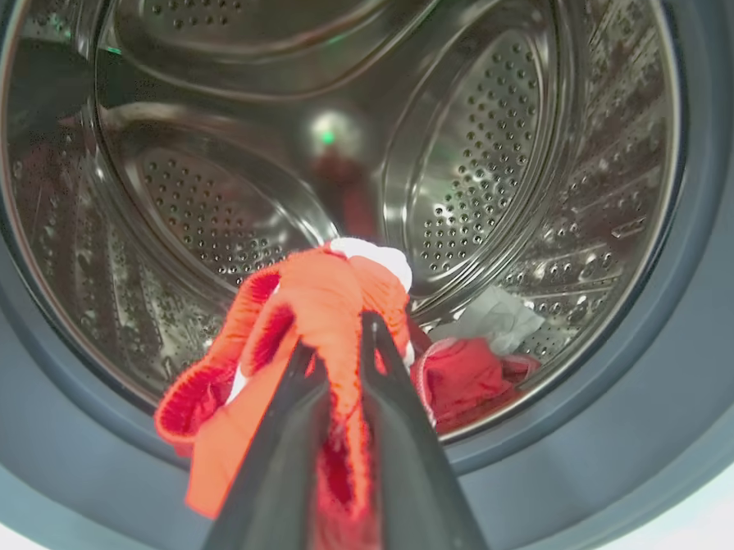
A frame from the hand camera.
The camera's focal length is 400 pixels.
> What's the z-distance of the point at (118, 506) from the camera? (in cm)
It's 17.6 centimeters away.
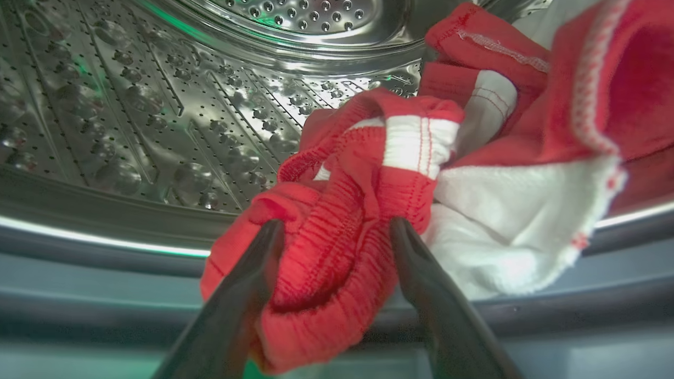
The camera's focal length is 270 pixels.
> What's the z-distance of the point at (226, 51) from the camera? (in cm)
It's 30.6 centimeters away.
